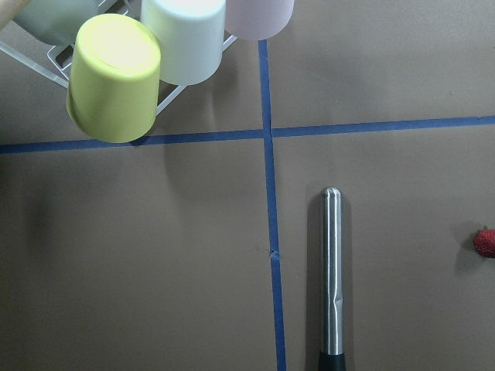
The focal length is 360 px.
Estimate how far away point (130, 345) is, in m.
0.39
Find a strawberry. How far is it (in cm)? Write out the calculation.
Pixel: (483, 241)
Edges: (484, 228), (484, 256)
Size in pixels = 256 − 228 = 28 px
True size ≈ 3.0 cm
Depth = focal length × true size / size in pixels = 360 × 3.0 / 28 = 38.6 cm
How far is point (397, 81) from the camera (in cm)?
39.8
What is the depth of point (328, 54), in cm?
40.0
